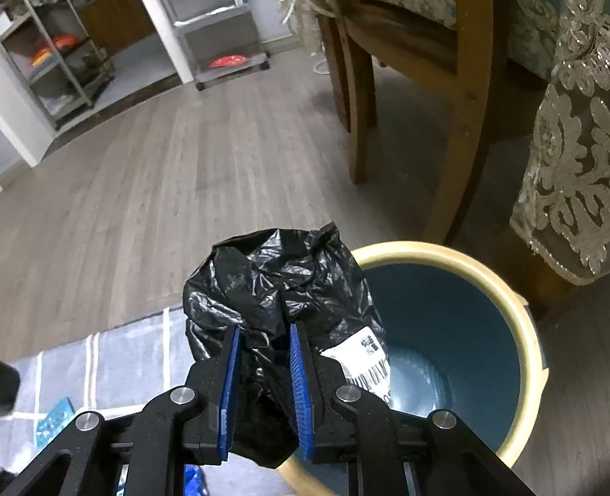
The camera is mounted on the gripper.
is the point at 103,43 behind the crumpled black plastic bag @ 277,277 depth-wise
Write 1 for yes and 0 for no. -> 1
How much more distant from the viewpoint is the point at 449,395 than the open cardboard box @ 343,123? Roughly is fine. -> There isn't an open cardboard box in this view.
